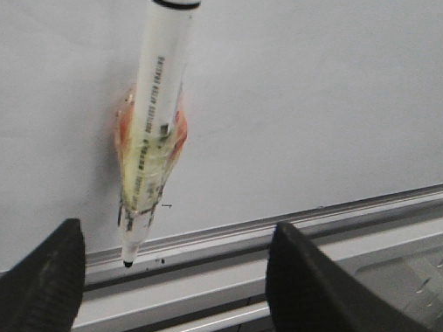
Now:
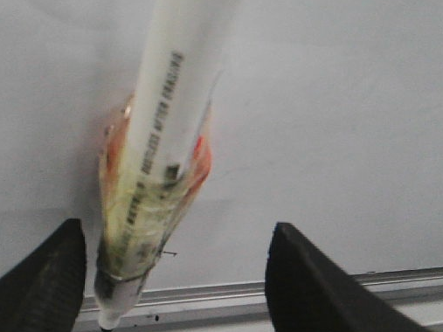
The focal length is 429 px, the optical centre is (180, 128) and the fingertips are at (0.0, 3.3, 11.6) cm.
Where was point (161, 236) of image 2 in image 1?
[160, 178]
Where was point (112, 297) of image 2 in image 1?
[132, 229]
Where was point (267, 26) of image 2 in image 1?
[212, 32]
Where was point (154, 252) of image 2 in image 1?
[157, 191]
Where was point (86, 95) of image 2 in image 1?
[101, 92]
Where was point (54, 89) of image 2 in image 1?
[81, 91]
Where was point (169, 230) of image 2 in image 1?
[165, 177]
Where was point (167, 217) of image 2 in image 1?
[164, 162]
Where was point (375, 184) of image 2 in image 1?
[304, 135]
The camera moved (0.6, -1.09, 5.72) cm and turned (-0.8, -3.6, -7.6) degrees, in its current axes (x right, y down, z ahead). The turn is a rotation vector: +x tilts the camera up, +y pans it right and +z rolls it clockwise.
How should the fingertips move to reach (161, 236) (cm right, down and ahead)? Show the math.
Same point in image 1: (160, 178)
Lens distortion: small
Without the rotation = (160, 178) rotated by (0.8, 3.6, 7.6) degrees = (181, 171)
Parallax in y = 171 - 236 = -65 px
Pixels from centre = 171 - 128 = 43 px
Depth = (focal length * move down - pixels from centre * move ahead) / parallax = (429 * (-1.09) - 43 * 5.72) / (-65) = (-467.61 - 245.96) / (-65) = -713.57 / (-65) = 11.0 cm
Right of the camera = (x - centre x) * depth / focal length = (161 - 180) * 11.0 / 429 = -0.5 cm
Down from the camera = (y - centre y) * depth / focal length = (236 - 128) * 11.0 / 429 = 2.8 cm
From the fingertips = (right, down, depth) - fingertips = (-0.5, 2.8, 11.0) - (0.0, 3.3, 11.6) = (-0.5, -0.5, -0.6) cm
Would the fingertips close on that exact spot? yes
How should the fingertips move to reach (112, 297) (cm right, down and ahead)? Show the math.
Same point in image 1: (132, 229)
Lens distortion: small
Without the rotation = (132, 229) rotated by (0.8, 3.6, 7.6) degrees = (147, 217)
Parallax in y = 217 - 297 = -80 px
Pixels from centre = 217 - 128 = 89 px
Depth = (focal length * move down - pixels from centre * move ahead) / parallax = (429 * (-1.09) - 89 * 5.72) / (-80) = (-467.61 - 509.08) / (-80) = -976.69 / (-80) = 12.2 cm
Right of the camera = (x - centre x) * depth / focal length = (112 - 180) * 12.2 / 429 = -1.9 cm
Down from the camera = (y - centre y) * depth / focal length = (297 - 128) * 12.2 / 429 = 4.8 cm
From the fingertips = (right, down, depth) - fingertips = (-1.9, 4.8, 12.2) - (0.0, 3.3, 11.6) = (-1.9, 1.5, 0.6) cm
Would the fingertips close on that exact spot? maybe
